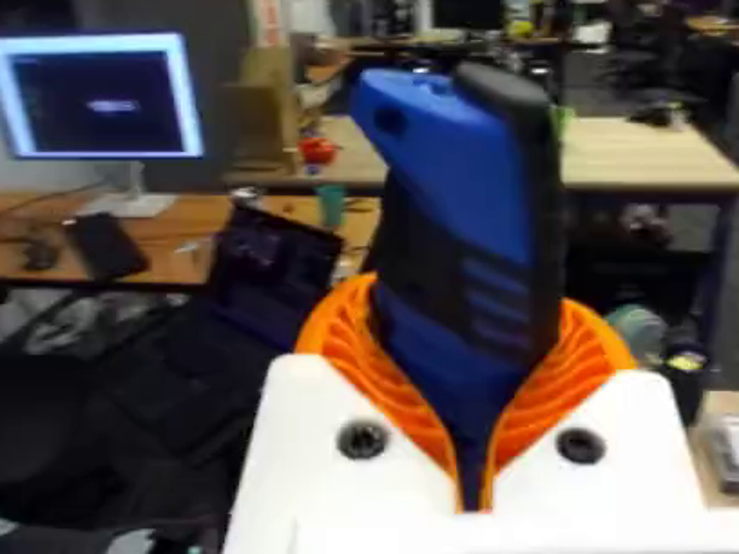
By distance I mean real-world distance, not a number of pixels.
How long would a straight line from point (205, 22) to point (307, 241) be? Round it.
roughly 73 inches
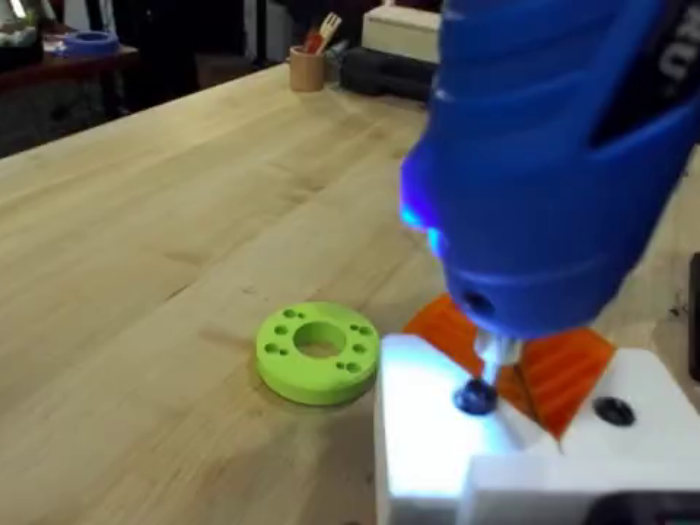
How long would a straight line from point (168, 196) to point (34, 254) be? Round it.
roughly 6 inches
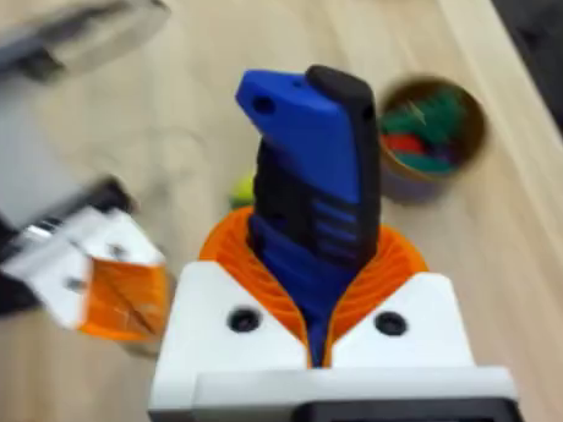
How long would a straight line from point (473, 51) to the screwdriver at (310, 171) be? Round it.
roughly 25 inches
